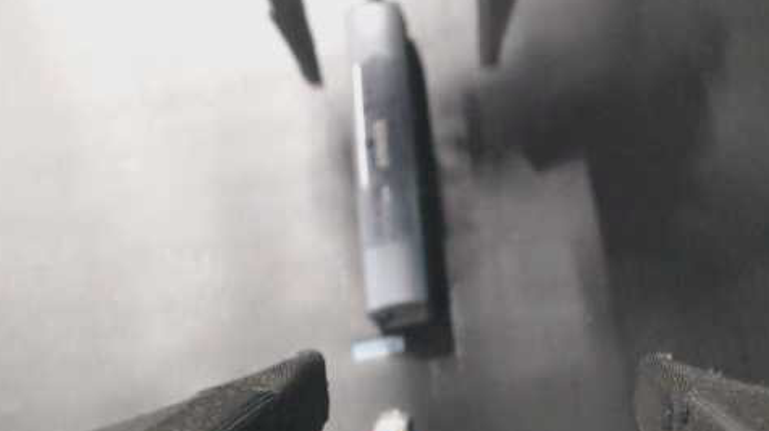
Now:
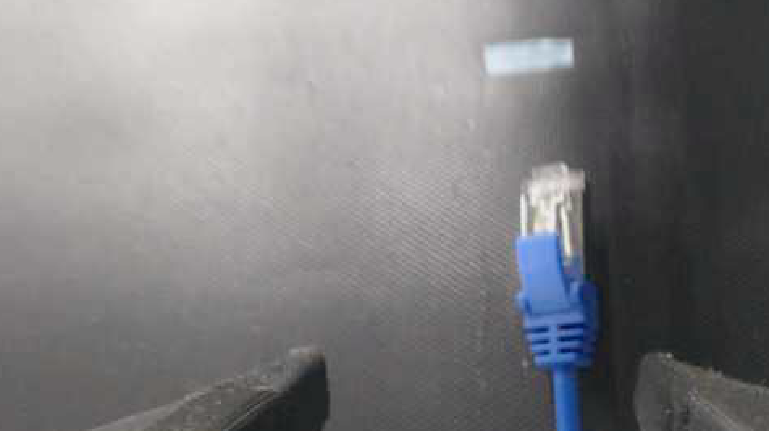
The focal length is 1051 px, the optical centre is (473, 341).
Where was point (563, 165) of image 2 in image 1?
[397, 409]
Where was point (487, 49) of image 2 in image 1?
[352, 347]
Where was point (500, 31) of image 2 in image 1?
[358, 336]
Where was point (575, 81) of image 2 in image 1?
[402, 361]
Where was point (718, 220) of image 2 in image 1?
out of view
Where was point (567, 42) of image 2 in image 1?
[397, 340]
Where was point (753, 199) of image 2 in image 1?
[503, 419]
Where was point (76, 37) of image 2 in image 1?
[113, 358]
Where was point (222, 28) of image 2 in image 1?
[199, 346]
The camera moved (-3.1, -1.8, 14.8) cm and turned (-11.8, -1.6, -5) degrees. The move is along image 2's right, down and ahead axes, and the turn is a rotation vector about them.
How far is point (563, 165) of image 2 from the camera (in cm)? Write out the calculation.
Same point in image 1: (397, 409)
Lens distortion: small
Without the rotation = (397, 409) rotated by (11.8, 1.6, 5) degrees = (430, 186)
Shift in x = 430 - 563 = -133 px
Pixels from centre = 430 - 473 = -43 px
Depth = (focal length × move right - pixels from centre × move ahead) / shift = (1051 × (-3.1) - (-43) × 14.8) / (-133) = (-3258.1 - (-636.4)) / (-133) = -2621.7 / (-133) = 19.7 cm
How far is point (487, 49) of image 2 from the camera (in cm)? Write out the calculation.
Same point in image 1: (352, 347)
Lens distortion: small
Without the rotation = (352, 347) rotated by (11.8, 1.6, 5) degrees = (389, 119)
Shift in x = 389 - 487 = -98 px
Pixels from centre = 389 - 473 = -84 px
Depth = (focal length × move right - pixels from centre × move ahead) / shift = (1051 × (-3.1) - (-84) × 14.8) / (-98) = (-3258.1 - (-1243.2)) / (-98) = -2014.9 / (-98) = 20.6 cm
